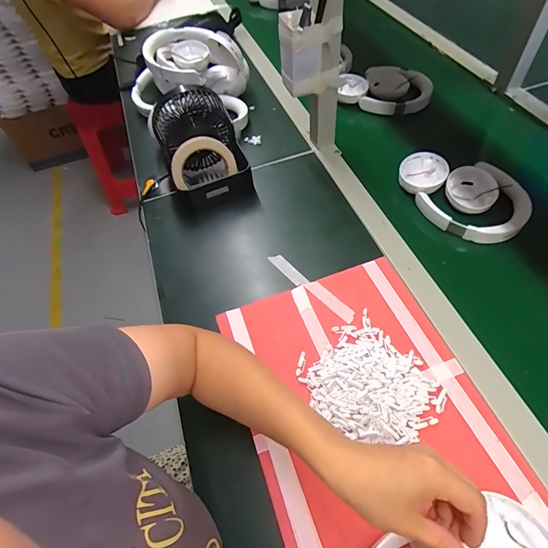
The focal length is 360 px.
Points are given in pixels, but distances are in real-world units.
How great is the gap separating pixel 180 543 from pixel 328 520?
0.17 m

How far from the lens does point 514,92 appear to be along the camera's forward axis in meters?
0.76

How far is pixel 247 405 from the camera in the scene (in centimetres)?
34.3

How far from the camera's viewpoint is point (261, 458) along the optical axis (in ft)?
1.33

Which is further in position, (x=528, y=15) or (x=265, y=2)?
(x=265, y=2)

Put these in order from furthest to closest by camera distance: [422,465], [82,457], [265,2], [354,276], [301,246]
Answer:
[265,2], [301,246], [354,276], [422,465], [82,457]

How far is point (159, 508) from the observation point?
0.27 metres

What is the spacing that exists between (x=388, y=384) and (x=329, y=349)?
3.18 inches

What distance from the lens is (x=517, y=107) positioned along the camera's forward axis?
75.2 cm

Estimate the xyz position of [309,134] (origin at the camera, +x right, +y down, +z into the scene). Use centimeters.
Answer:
(7.0, -27.8, 71.9)

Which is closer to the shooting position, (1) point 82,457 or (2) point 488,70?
(1) point 82,457

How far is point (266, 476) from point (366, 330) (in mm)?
213

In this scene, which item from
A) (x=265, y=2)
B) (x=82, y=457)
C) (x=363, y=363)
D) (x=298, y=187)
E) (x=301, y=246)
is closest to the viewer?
(x=82, y=457)

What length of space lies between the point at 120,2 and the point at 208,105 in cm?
59.5

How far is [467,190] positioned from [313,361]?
41.5 centimetres

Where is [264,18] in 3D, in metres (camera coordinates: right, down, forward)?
(-0.029, -0.803, 1.141)

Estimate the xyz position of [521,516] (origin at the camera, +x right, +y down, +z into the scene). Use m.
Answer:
(0.236, 0.231, 0.346)

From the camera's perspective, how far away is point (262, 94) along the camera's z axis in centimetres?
80.8

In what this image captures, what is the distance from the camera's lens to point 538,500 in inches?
14.21

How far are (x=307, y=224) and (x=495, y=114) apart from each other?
20.89 inches

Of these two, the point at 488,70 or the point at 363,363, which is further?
the point at 488,70

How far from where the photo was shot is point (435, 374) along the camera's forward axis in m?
0.44

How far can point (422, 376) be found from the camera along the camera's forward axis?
43.7cm
